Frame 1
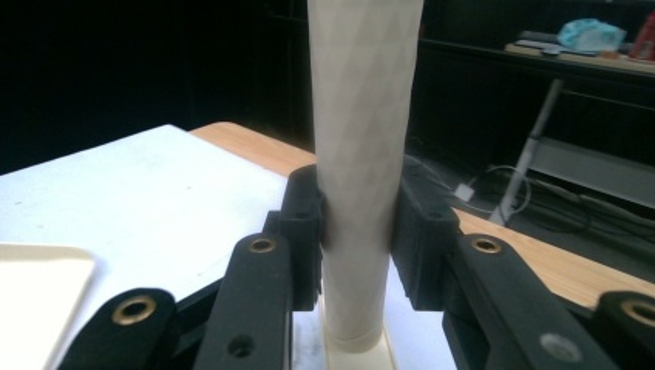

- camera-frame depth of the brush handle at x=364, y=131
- about 75 mm
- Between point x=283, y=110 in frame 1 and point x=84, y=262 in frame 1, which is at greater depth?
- point x=283, y=110 in frame 1
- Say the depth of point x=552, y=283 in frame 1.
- about 292 mm
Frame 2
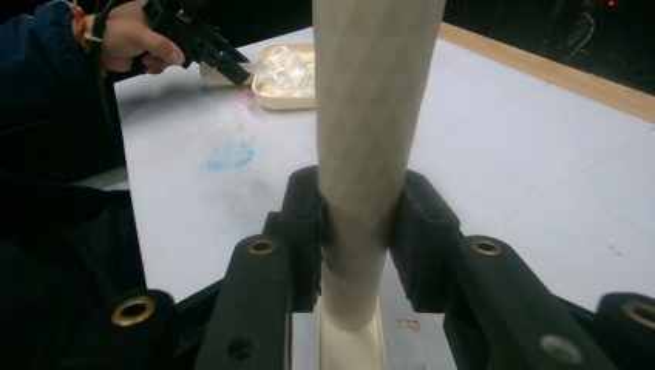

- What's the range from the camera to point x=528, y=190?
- about 296 mm
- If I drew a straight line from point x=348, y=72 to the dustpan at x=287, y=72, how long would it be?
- about 406 mm
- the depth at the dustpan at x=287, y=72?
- about 446 mm
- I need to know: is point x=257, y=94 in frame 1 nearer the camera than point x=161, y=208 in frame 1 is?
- no
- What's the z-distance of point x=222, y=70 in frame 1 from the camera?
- about 1400 mm
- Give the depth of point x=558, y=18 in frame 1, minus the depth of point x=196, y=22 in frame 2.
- 856 mm
